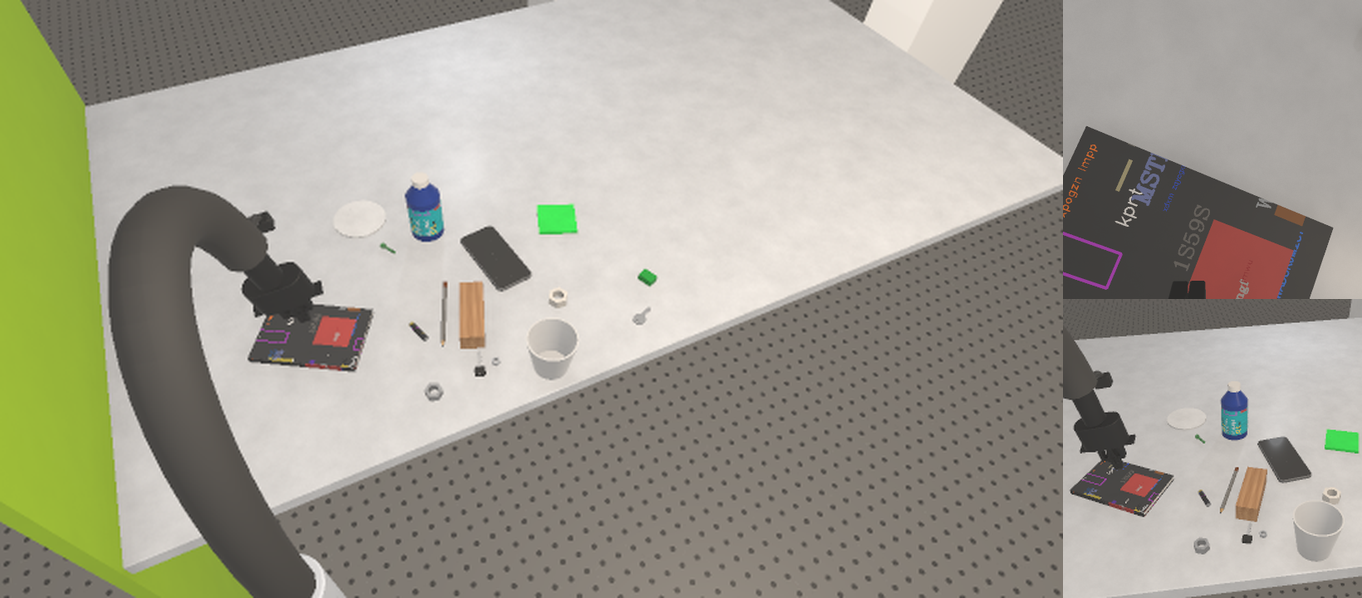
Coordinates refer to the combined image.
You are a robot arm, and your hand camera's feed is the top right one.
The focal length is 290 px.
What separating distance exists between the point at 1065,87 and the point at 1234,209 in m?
0.137

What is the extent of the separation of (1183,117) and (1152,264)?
0.324 ft

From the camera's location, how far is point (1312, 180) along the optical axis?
0.221 meters

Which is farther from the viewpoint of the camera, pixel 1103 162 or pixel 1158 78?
pixel 1158 78

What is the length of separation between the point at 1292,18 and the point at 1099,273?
22.4 cm

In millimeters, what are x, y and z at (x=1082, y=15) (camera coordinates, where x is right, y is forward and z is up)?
(-87, 197, 90)

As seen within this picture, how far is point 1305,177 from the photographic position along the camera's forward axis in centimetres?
22.0

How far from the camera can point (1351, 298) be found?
22.1 centimetres

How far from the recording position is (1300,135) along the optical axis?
0.221 m

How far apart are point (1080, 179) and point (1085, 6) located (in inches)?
4.59

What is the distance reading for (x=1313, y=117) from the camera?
0.735 ft

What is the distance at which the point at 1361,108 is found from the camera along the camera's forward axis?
232 mm

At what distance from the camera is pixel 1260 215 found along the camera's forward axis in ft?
0.657

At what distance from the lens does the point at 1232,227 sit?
0.196 metres

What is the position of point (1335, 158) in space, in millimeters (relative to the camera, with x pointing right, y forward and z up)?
(94, 226, -7)
